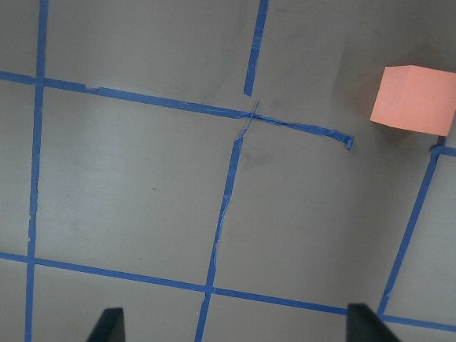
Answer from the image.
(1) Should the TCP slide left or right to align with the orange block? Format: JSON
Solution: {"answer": "right"}
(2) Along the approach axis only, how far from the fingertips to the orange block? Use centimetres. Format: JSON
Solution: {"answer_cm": 21.9}
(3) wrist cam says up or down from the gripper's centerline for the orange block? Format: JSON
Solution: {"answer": "up"}
